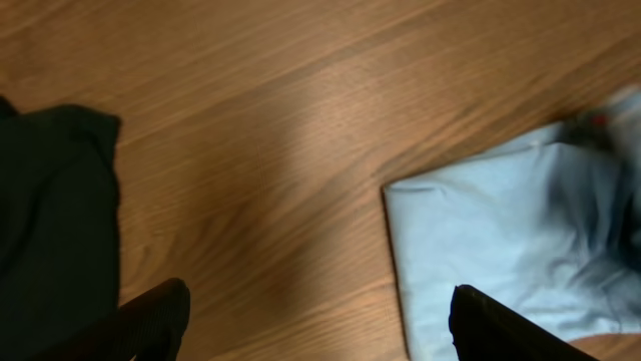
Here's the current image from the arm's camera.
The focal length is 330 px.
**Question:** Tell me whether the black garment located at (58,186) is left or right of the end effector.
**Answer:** left

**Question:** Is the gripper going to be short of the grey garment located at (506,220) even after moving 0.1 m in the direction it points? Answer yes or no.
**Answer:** yes

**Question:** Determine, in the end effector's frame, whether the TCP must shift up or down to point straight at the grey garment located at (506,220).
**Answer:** down

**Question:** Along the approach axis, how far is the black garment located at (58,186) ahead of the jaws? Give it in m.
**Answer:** 0.172 m

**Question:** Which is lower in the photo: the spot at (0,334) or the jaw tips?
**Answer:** the spot at (0,334)

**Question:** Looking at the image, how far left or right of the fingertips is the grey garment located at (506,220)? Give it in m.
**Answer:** right: 0.180 m

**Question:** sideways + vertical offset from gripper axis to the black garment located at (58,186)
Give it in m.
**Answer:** left: 0.222 m, down: 0.052 m

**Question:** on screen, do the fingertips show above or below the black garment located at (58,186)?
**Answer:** below

